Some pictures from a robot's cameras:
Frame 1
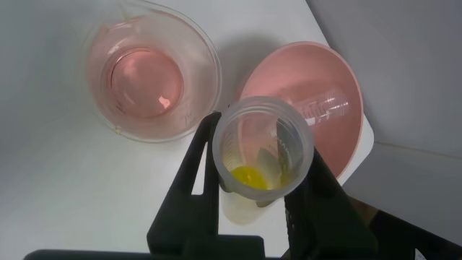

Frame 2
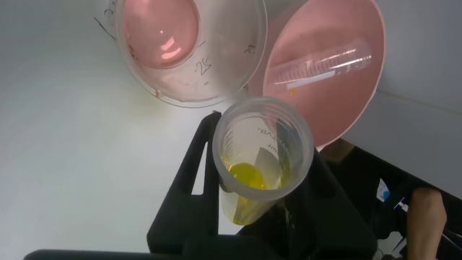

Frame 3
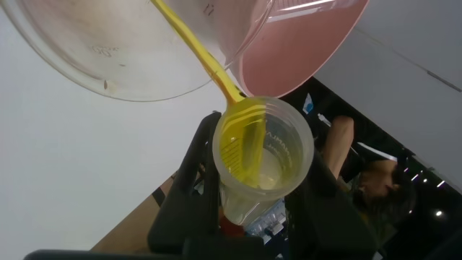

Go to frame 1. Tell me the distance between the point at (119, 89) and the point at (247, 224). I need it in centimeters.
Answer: 21.8 cm
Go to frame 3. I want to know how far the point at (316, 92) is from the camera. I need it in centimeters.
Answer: 91.1 cm
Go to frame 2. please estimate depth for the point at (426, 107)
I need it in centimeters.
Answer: 34.9 cm
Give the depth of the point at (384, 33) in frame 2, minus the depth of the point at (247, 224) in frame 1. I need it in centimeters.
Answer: -7.6 cm
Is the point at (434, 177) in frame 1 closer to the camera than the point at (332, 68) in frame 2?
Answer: No
